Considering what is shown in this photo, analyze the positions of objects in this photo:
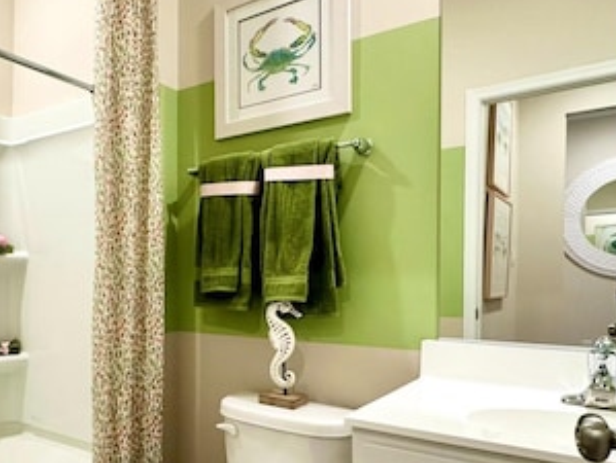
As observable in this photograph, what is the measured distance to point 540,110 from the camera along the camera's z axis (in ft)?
5.14

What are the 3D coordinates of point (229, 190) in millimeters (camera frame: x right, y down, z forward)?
(-277, -129, 1753)

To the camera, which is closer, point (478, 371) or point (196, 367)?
point (478, 371)

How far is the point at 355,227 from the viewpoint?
170 centimetres

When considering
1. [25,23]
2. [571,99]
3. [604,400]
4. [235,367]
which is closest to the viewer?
[604,400]

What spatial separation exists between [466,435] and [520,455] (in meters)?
0.08

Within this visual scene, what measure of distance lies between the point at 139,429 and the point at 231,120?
114 cm

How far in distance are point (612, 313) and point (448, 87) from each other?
2.31 ft

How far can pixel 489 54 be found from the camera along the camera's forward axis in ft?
5.28

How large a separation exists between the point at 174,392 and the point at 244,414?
0.55m

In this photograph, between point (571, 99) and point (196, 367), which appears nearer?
point (571, 99)

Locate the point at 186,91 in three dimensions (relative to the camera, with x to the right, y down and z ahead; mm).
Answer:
(-495, -536, 2066)

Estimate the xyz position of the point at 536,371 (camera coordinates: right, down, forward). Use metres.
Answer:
(0.54, 0.37, 1.45)

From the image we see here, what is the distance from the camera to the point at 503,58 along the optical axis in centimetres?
160

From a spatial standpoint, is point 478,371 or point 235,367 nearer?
point 478,371

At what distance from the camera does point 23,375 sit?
206 centimetres

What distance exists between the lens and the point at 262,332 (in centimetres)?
181

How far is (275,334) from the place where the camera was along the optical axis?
1635mm

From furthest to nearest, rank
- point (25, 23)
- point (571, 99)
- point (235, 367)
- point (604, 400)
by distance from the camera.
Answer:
point (25, 23) → point (235, 367) → point (571, 99) → point (604, 400)

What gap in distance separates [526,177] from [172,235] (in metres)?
1.16

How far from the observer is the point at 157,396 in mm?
1680

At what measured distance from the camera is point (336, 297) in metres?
1.67

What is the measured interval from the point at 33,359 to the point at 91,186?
820 mm
